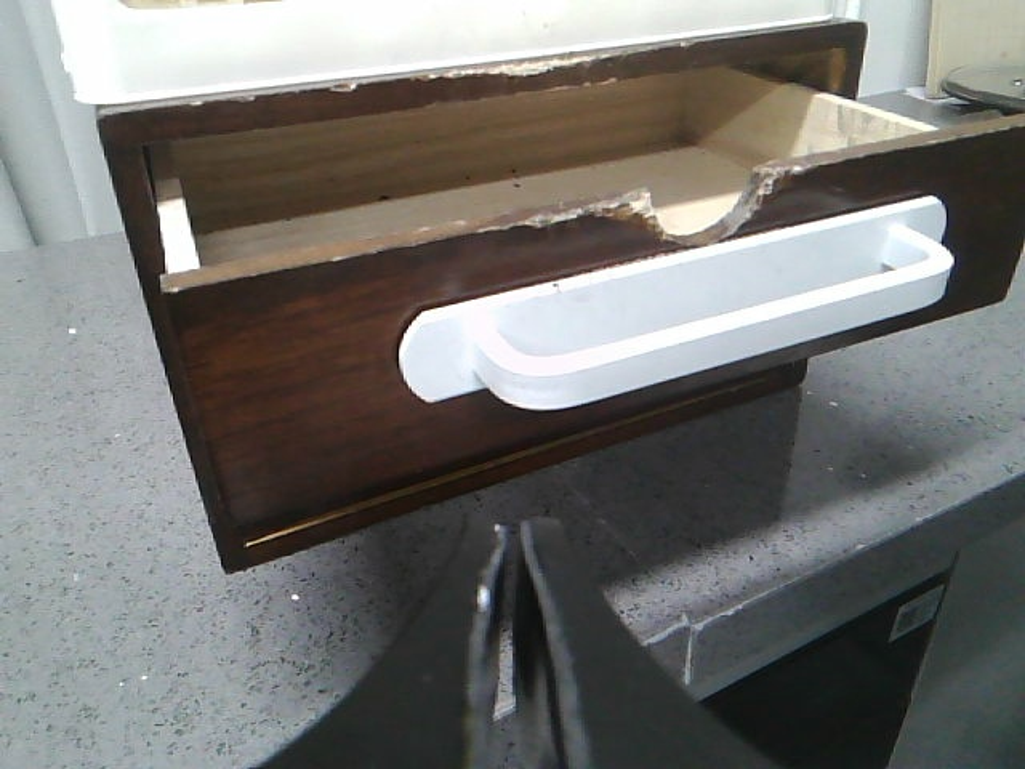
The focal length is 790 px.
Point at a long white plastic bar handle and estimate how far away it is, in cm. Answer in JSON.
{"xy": [689, 313], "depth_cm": 25.0}
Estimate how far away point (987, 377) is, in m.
0.502
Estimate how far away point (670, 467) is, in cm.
43.3
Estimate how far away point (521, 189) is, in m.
0.440
